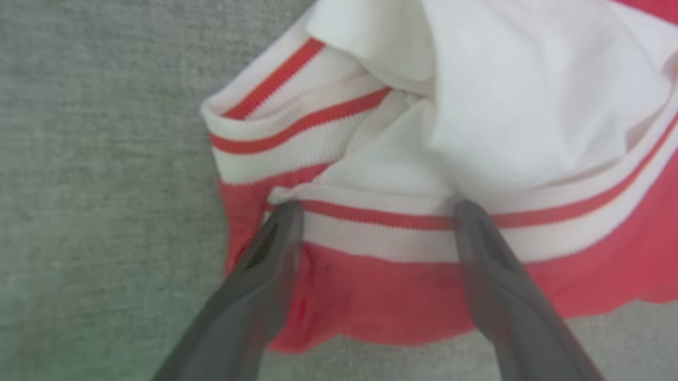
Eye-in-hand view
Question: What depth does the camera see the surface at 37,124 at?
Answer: 8.4 cm

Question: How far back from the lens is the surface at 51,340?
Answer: 9.2 cm

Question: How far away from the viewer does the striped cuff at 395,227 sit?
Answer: 10.4 cm

